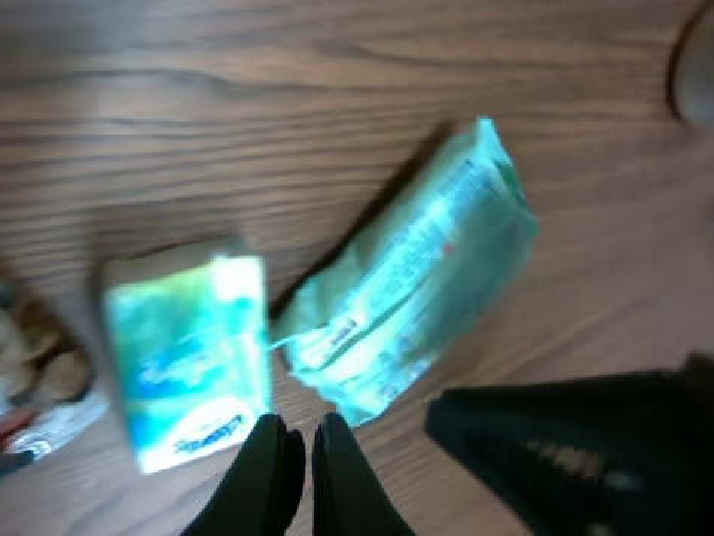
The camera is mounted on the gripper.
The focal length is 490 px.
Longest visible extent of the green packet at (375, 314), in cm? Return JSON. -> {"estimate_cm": 12.0}
